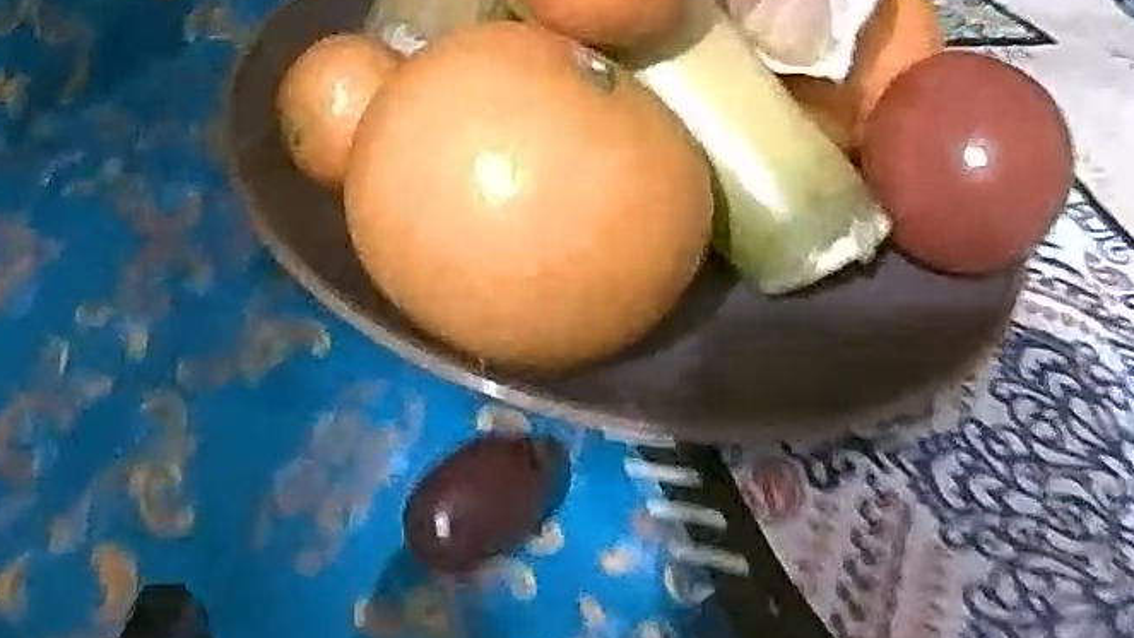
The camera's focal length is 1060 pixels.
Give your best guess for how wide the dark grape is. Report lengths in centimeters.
roughly 2.0 centimeters

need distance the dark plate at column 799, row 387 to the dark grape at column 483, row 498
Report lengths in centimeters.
roughly 6.7 centimeters

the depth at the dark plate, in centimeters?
roughly 19.4 centimeters

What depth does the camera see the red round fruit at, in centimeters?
roughly 19.6 centimeters

